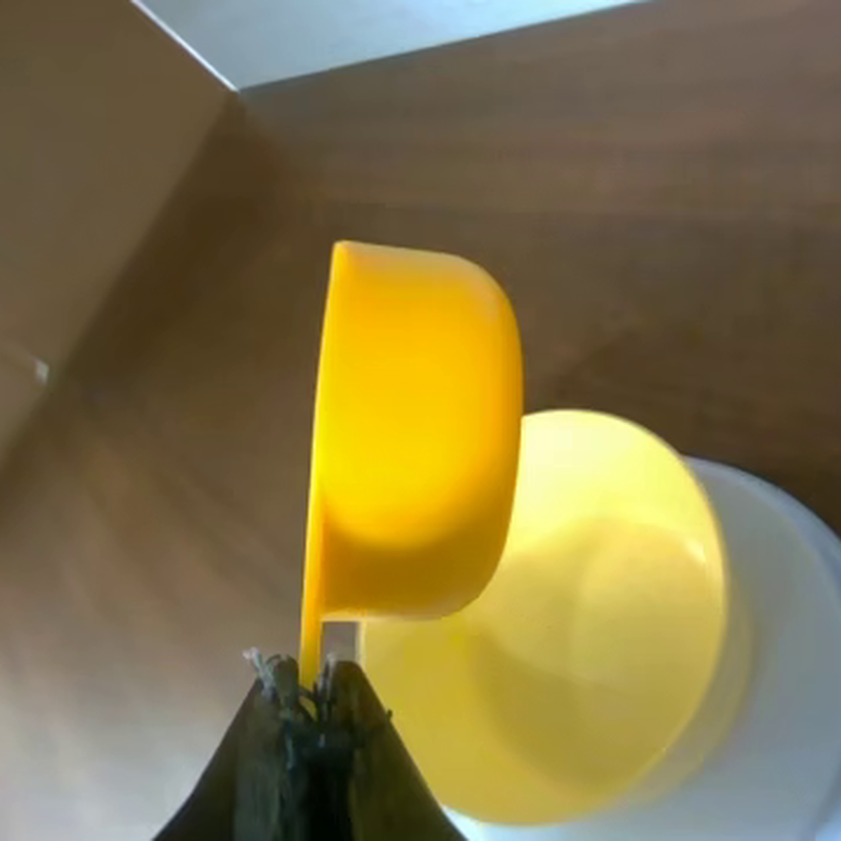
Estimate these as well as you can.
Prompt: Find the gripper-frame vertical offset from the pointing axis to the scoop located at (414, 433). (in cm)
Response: Up by 2.8 centimetres.

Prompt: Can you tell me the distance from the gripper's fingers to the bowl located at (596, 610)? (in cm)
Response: About 17.7 centimetres.

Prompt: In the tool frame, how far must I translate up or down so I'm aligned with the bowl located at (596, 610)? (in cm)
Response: Down by 8.7 centimetres.

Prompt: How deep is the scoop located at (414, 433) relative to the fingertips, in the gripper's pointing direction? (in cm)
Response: About 1.9 centimetres.

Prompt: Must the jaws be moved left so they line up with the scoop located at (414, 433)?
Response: No.

